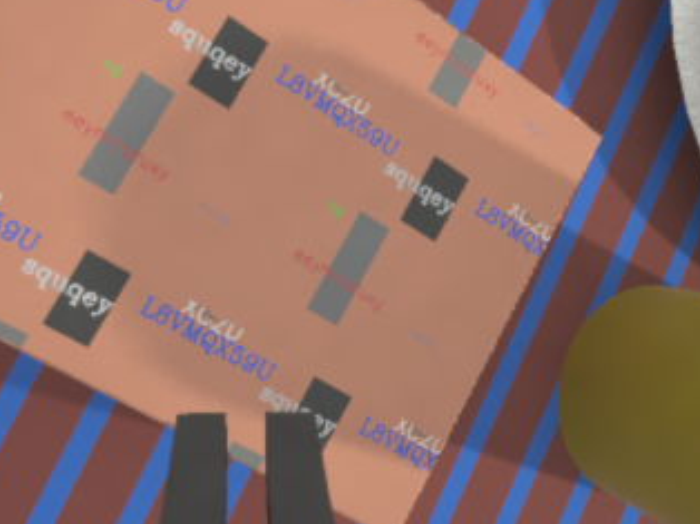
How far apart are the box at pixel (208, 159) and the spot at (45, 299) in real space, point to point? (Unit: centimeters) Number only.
4
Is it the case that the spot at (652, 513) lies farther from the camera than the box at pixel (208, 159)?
yes
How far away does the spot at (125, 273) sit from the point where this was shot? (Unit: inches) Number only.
6
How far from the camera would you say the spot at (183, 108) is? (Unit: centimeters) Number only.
15
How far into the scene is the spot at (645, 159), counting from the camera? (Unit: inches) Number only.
10
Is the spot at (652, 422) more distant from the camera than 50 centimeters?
no
